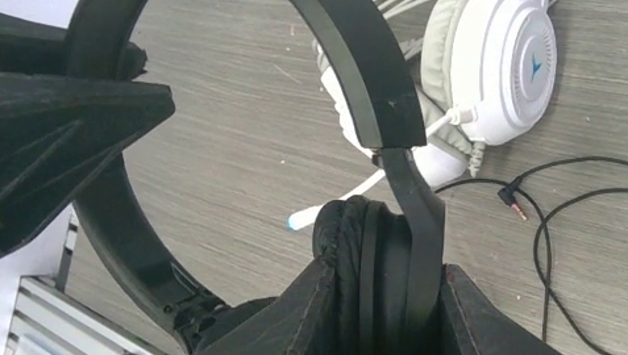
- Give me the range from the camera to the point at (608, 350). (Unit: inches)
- It's 13.4in away.
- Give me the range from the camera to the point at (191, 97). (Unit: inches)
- It's 23.5in away.
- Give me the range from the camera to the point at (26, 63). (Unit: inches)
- It's 8.2in away.
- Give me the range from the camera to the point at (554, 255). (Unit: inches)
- It's 14.5in away.
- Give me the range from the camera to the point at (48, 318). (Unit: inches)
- It's 27.9in away.
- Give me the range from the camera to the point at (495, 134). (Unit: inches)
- It's 13.3in away.
